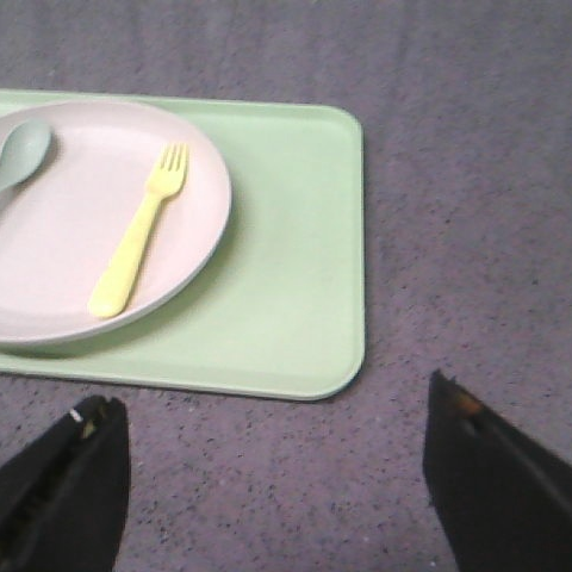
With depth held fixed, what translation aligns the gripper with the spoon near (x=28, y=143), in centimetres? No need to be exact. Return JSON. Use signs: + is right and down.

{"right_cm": -18, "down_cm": -1}

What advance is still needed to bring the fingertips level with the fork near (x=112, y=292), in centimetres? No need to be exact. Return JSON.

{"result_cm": 24}

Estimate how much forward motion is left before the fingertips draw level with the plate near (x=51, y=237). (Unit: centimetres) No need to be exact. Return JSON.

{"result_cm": 29}

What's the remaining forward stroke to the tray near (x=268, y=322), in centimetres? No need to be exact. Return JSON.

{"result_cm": 23}

